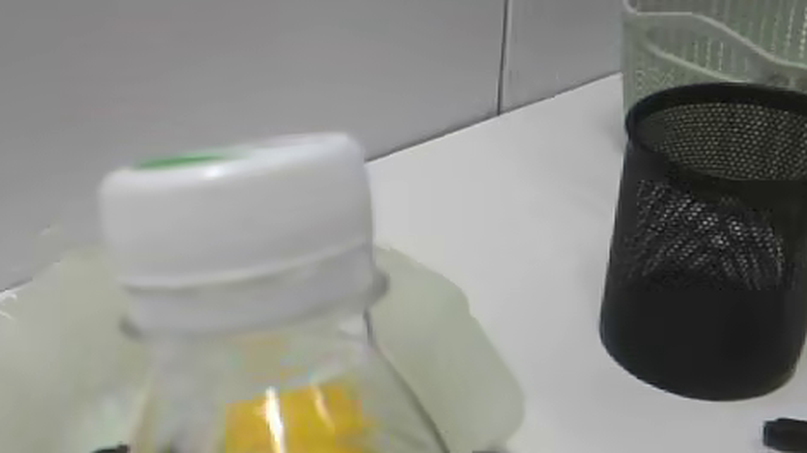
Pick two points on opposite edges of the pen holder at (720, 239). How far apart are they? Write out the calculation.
True size ≈ 12.5 cm
Edge pixels: (699, 396), (741, 85)
Size in the image = √((741 − 699)² + (396 − 85)²) = 314 px
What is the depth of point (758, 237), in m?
0.293
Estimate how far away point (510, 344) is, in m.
0.373
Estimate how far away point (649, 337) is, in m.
0.337
